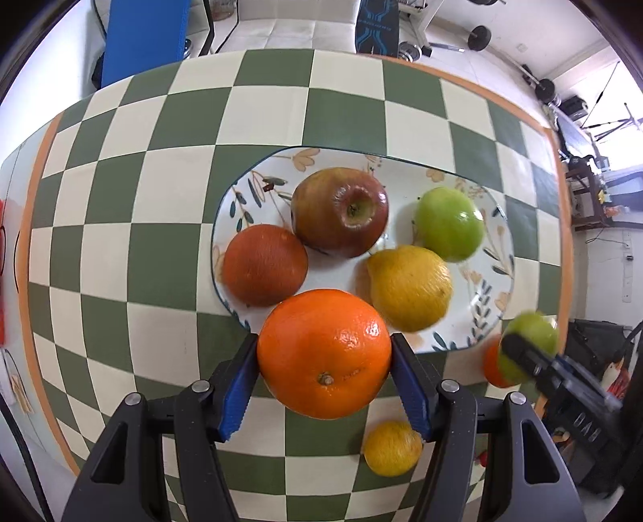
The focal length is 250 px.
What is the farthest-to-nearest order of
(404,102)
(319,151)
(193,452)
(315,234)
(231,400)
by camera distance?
(404,102)
(319,151)
(315,234)
(231,400)
(193,452)

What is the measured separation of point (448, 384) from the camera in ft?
0.23

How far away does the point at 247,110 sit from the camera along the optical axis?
0.19 metres

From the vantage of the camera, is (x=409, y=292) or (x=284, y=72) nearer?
(x=409, y=292)

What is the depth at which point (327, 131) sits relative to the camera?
0.20m

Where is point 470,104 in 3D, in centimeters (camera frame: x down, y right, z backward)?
(-21.8, 19.1, -21.9)

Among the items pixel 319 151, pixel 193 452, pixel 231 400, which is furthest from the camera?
pixel 319 151

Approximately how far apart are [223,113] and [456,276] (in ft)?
0.89

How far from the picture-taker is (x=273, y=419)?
196mm

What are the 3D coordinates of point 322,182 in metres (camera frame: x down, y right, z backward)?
(-0.052, -0.001, -0.137)

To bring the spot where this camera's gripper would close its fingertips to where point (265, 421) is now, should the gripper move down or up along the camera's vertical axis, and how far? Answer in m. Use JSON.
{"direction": "down", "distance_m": 0.104}

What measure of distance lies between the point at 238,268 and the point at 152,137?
0.613ft

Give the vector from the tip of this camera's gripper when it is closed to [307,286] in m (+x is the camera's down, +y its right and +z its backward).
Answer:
(-0.025, -0.012, -0.058)

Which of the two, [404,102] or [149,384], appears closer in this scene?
[149,384]

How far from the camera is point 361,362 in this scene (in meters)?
0.09

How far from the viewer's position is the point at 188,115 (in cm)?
18.0

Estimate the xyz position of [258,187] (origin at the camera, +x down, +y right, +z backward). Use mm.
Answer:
(-64, -49, -173)

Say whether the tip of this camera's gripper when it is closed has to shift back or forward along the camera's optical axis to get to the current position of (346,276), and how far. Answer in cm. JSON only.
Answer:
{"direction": "forward", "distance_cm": 6.2}

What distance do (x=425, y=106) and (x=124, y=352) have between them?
0.41 metres

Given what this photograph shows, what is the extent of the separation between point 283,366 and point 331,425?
0.529ft

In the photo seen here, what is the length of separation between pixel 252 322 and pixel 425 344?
0.454 feet

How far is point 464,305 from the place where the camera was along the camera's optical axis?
0.21 metres

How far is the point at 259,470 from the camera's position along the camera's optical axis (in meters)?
0.19

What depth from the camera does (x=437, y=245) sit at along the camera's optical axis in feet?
0.56

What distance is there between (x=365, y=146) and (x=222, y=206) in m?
0.14

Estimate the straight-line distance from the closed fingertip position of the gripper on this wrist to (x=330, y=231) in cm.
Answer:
6.0

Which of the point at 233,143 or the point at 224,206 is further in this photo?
the point at 233,143
